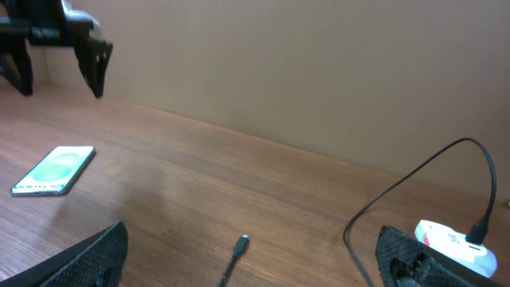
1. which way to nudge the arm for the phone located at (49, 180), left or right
left
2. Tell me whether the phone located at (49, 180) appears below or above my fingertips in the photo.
above
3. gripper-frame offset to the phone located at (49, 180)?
left 312 millimeters, down 143 millimeters, forward 257 millimeters
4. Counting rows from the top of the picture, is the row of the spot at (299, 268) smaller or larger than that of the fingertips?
larger
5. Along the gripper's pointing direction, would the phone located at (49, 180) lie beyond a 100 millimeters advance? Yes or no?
yes
